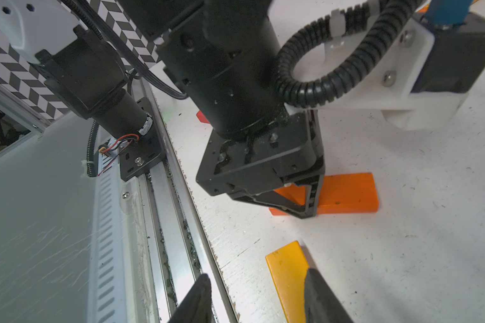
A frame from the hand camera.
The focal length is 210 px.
Would the hand remain short of the yellow block @ column 287, row 263 following a 2 centimetres forward move along its axis? (yes/no) -> yes
gripper has to go right for the yellow block @ column 287, row 263? (yes/no) -> yes
Relative to where the hand is now, is the orange block @ column 348, row 193 left or right? -> right
Tell me the distance from the viewpoint to the orange block @ column 348, row 193. Round it. -> approximately 17 centimetres
